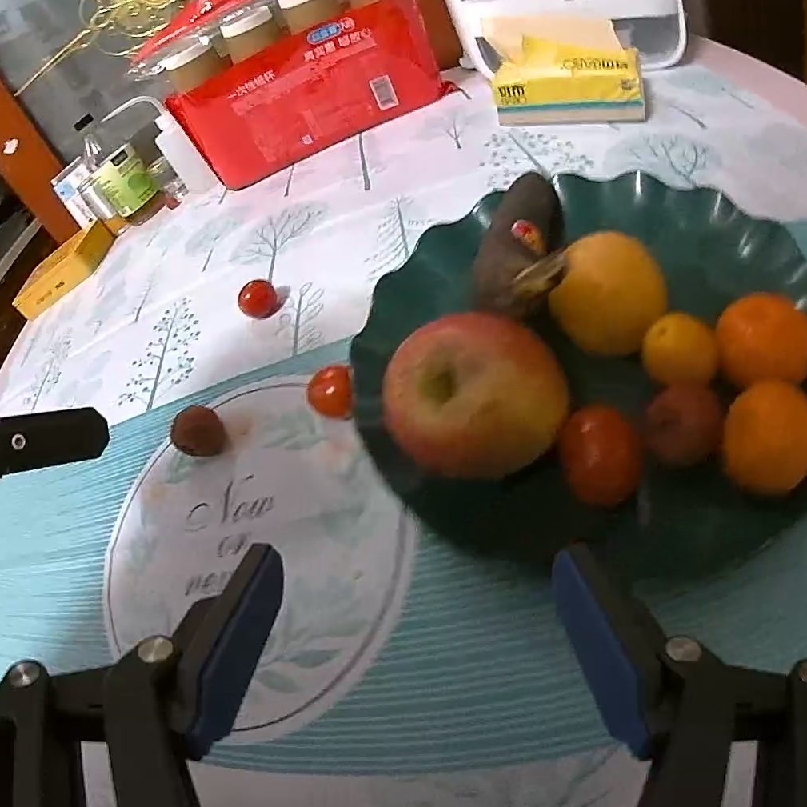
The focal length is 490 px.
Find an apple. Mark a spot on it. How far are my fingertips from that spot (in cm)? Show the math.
Where the fingertips would meet: pixel (420, 557), depth ≈ 12.9 cm
Apple: pixel (475, 397), depth ≈ 15.8 cm
Ahead = object depth − fingertip depth = 15.8 − 12.9 = 2.9 cm
Right of the fingertips ≈ 1.8 cm
Down from the fingertips ≈ -4.5 cm
Straight-line distance = √(ahead² + right² + down²) = √(2.9² + 1.8² + (-4.5)²) = 5.6 cm
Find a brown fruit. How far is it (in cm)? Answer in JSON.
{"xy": [684, 418], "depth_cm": 15.8}
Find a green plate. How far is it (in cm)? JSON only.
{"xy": [688, 523], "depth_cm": 15.2}
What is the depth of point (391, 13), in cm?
37.5
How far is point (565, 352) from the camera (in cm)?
21.5
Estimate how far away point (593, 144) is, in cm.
33.0
